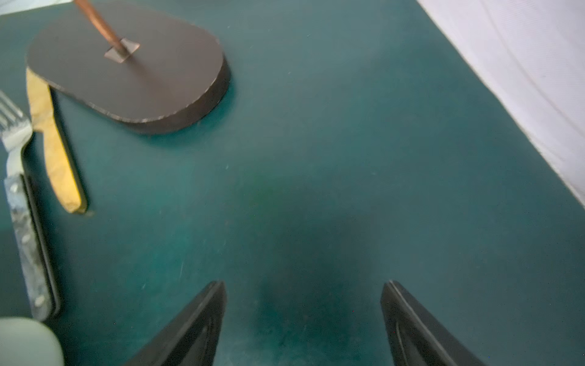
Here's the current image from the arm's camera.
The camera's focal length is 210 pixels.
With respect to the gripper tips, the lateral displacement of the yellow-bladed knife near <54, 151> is 8.7in left.
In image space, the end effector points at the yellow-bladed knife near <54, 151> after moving up.
